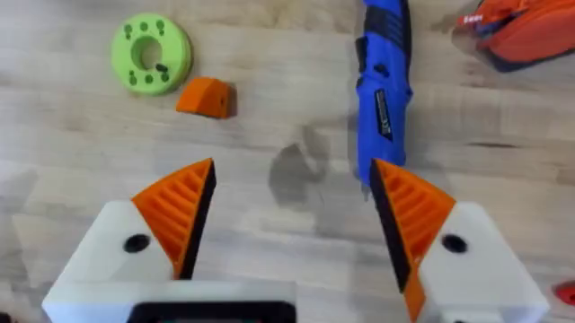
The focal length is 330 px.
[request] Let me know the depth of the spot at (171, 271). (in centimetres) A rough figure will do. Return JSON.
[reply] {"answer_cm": 11}
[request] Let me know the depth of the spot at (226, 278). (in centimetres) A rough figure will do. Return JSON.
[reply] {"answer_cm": 39}
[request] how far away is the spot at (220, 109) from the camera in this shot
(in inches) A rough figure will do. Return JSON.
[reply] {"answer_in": 14}
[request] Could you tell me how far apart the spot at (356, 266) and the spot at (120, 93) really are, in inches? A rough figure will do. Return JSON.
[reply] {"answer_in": 13}
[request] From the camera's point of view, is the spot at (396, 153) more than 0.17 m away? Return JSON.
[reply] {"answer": true}
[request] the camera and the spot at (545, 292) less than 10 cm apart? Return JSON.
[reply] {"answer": false}
